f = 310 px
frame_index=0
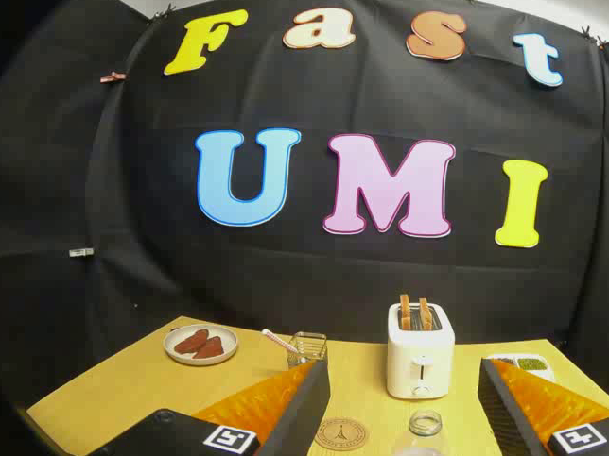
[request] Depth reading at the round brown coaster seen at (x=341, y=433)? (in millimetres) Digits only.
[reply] 379
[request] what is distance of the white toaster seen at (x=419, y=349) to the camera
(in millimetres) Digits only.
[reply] 451
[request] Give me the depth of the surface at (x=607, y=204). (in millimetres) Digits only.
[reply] 635
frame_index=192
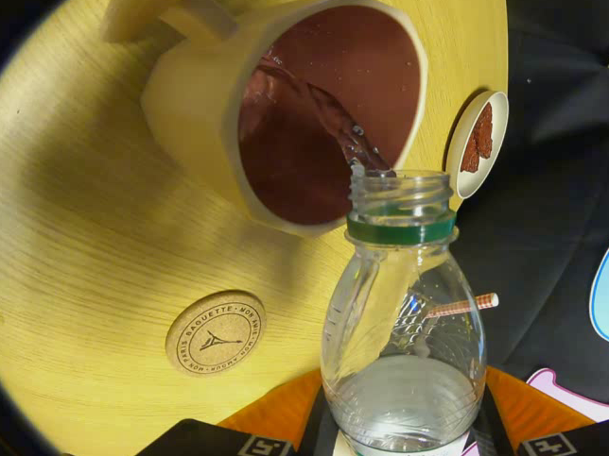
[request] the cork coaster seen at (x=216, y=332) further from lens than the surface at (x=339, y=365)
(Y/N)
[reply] Y
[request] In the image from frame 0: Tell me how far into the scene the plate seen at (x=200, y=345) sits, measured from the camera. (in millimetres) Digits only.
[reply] 706
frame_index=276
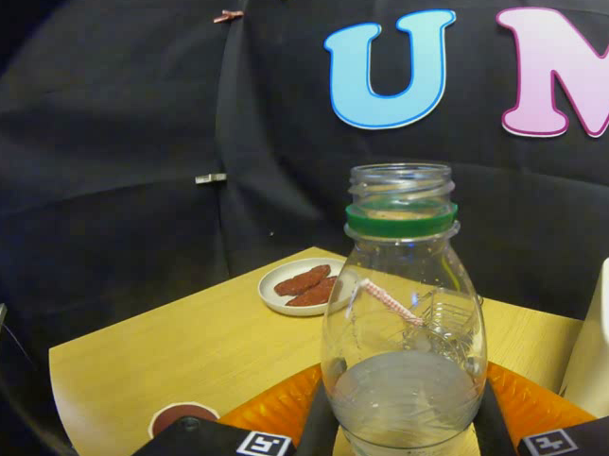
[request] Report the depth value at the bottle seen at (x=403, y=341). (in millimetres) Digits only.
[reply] 82
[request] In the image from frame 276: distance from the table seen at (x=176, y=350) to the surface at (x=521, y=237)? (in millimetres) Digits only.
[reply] 626
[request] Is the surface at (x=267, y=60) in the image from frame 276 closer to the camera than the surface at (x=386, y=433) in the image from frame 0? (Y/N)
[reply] N
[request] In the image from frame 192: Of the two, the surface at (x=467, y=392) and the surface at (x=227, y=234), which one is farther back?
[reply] surface at (x=227, y=234)
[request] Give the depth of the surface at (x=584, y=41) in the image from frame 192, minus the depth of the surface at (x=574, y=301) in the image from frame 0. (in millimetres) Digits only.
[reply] -264
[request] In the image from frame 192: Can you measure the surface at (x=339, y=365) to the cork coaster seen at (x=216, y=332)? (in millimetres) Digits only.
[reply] 170
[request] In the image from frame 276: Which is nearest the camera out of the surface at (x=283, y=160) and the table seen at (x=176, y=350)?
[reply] table seen at (x=176, y=350)
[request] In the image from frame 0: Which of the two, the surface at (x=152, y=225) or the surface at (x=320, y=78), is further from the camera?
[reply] surface at (x=152, y=225)
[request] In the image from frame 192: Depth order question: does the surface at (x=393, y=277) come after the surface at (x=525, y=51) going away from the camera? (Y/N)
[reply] N
